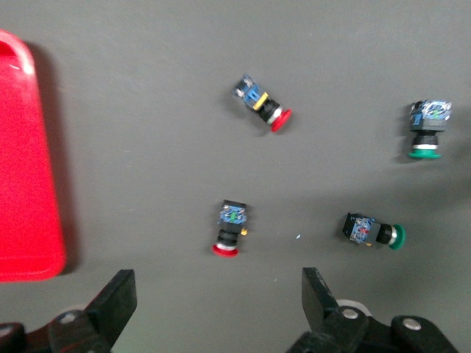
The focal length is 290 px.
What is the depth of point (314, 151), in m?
0.408
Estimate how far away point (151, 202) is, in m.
0.416
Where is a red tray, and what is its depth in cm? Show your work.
Location: (32, 243)
Edges: (32, 59), (32, 279)
Span in the image = 279 - 59 = 220 px
Physical span ≈ 30.3 cm
Depth = focal length × physical span / span in the image = 290 × 30.3 / 220 = 39.9 cm
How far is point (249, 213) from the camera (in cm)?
42.5
